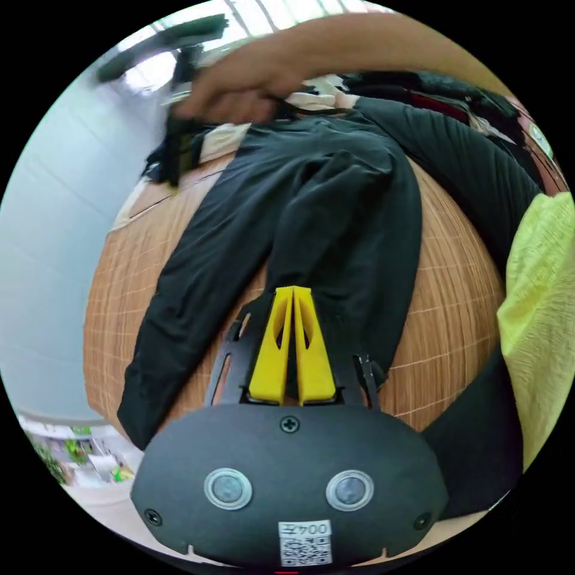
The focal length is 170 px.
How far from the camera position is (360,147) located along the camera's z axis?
0.345 m

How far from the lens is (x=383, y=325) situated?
0.786ft

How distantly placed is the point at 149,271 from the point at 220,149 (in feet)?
1.707

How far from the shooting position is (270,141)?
41.8 centimetres

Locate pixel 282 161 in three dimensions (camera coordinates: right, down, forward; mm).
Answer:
(-23, -341, 366)

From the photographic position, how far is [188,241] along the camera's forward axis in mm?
362

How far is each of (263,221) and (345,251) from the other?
17.1 centimetres

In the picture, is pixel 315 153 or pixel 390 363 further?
pixel 315 153

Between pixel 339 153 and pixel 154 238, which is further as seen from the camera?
pixel 154 238

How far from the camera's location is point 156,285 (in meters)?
0.381

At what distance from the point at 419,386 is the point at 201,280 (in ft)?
1.469

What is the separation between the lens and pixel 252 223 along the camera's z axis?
0.327 meters

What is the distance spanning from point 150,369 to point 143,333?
88mm

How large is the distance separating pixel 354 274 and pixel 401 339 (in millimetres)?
133

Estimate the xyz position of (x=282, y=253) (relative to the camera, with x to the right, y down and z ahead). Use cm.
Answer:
(-1.5, -6.7, 28.8)

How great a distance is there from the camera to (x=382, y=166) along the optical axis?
12.46 inches

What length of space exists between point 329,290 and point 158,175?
1.024 meters

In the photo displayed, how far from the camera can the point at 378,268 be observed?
10.33 inches

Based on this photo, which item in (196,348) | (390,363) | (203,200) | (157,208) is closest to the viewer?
(390,363)

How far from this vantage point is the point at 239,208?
34.3cm

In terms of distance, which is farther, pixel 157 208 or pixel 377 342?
pixel 157 208

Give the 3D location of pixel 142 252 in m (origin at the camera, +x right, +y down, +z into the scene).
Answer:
(-0.518, -0.139, 0.446)

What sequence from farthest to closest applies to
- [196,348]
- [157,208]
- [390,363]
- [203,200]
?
[157,208]
[203,200]
[196,348]
[390,363]
